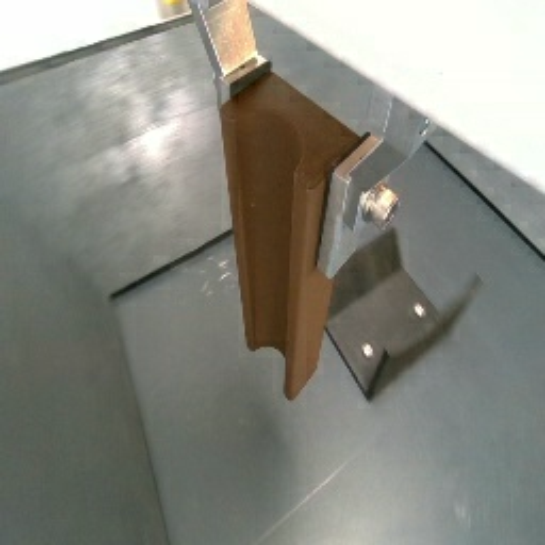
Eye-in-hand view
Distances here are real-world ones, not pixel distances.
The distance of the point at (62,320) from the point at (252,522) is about 0.228 m.
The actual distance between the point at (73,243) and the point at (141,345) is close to 0.117 m.
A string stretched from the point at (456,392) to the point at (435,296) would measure 0.091 m.
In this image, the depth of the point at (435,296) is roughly 0.396 m.
